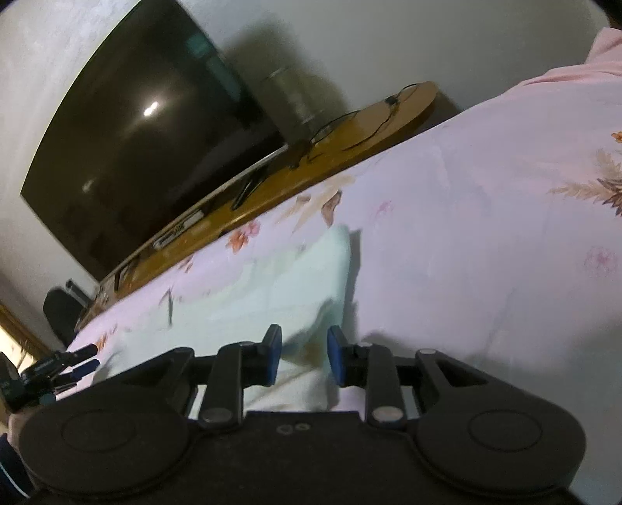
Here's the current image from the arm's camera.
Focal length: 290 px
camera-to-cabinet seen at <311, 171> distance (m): 0.707
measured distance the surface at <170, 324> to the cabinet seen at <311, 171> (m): 0.517
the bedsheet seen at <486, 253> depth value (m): 0.160
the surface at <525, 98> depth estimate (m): 0.257
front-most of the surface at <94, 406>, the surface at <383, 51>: surface at <94, 406>
